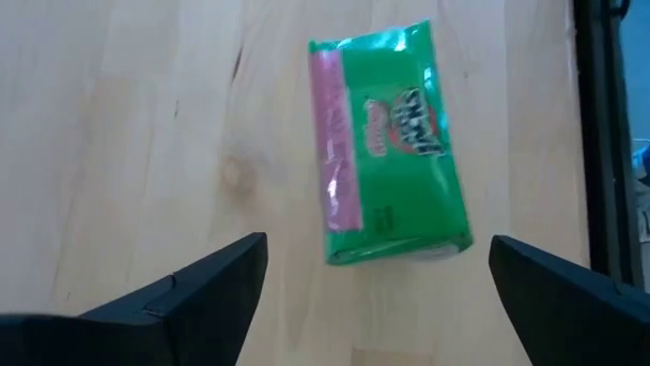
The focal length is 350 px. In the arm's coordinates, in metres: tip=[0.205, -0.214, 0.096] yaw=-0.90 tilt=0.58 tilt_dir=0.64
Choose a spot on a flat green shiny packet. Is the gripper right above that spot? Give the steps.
Flat green shiny packet: at (389, 141)
Going straight down, the gripper lands at: (377, 249)
Offset right in the picture ~ 0.003 m
Offset up in the picture ~ 0.027 m
Picture right, in the arm's axes = (cos(yaw), sin(yaw)) = (cos(-0.90), sin(-0.90)) = (0.622, -0.783)
Picture up, in the arm's axes = (-sin(yaw), cos(yaw)) = (0.783, 0.622)
Move = offset right * picture right + offset up * picture up = 0.003 * (0.622, -0.783) + 0.027 * (0.783, 0.622) = (0.023, 0.014) m
Goal = tip + move = (0.205, -0.214) + (0.023, 0.014) = (0.228, -0.200) m
Length of the move = sqrt(0.023**2 + 0.014**2) = 0.027 m
Lined up (within 0.02 m)? 0.027 >= 0.02, so no
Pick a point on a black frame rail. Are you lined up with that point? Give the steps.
Black frame rail: at (599, 132)
Going straight down, the gripper lands at: (377, 249)
Offset right in the picture ~ 0.159 m
Offset up in the picture ~ 0.081 m
Picture right, in the arm's axes = (cos(yaw), sin(yaw)) = (cos(-0.90), sin(-0.90)) = (0.622, -0.783)
Picture up, in the arm's axes = (-sin(yaw), cos(yaw)) = (0.783, 0.622)
Move = offset right * picture right + offset up * picture up = 0.159 * (0.622, -0.783) + 0.081 * (0.783, 0.622) = (0.162, -0.074) m
Goal = tip + move = (0.205, -0.214) + (0.162, -0.074) = (0.367, -0.288) m
Length of the move = sqrt(0.162**2 + (-0.074)**2) = 0.178 m
Lined up (within 0.02 m)? 0.178 >= 0.02, so no
